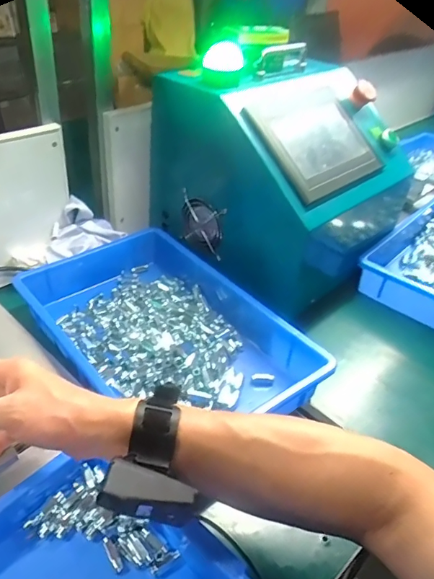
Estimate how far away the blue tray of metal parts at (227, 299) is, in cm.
60.6
